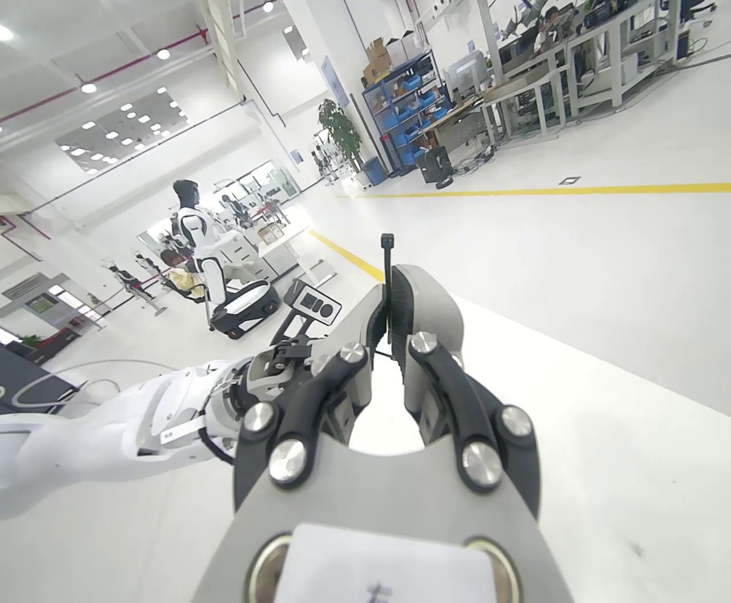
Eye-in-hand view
which of the white counter at (x=572, y=401) and point (x=498, y=205) does the camera see from farther away
point (x=498, y=205)
Quick check: how far is point (x=191, y=482) from the white counter at (x=572, y=401)?
7.0 ft
Work out which of point (x=246, y=194) and point (x=565, y=221) is closer to the camera.
point (x=565, y=221)
